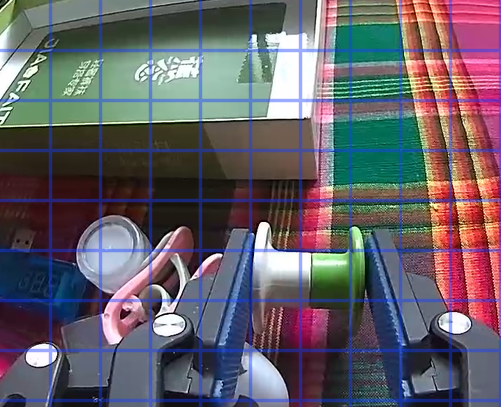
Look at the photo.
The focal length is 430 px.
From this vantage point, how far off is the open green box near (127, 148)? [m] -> 0.167 m.
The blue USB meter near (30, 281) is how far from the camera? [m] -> 0.151 m.
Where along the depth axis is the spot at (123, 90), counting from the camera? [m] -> 0.222 m.
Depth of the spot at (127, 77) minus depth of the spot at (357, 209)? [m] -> 0.073 m.
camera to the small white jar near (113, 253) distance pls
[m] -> 0.147 m.
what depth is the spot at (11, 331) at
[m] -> 0.155 m.
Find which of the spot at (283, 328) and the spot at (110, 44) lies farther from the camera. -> The spot at (110, 44).
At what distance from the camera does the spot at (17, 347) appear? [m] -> 0.150 m.
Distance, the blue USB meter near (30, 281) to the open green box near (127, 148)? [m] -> 0.067 m.
